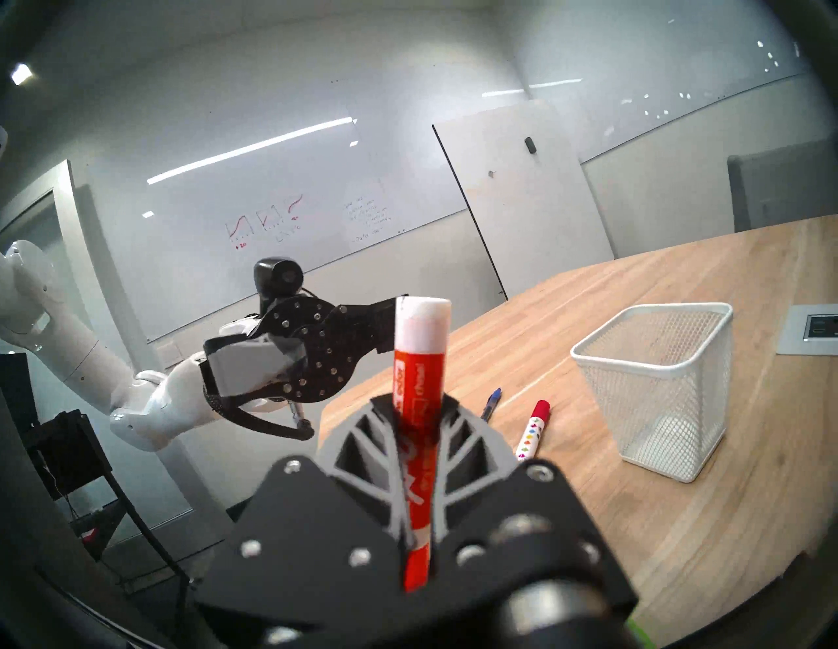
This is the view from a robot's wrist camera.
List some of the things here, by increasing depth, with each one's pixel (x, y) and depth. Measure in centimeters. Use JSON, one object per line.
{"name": "red and white marker", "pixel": [422, 324], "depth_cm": 9.5}
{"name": "white mesh basket", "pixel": [658, 375], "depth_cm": 17.5}
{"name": "red and white marker", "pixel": [526, 449], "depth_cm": 30.2}
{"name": "whiteboard", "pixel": [212, 160], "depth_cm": 174.2}
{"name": "whiteboard", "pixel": [533, 207], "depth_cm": 230.3}

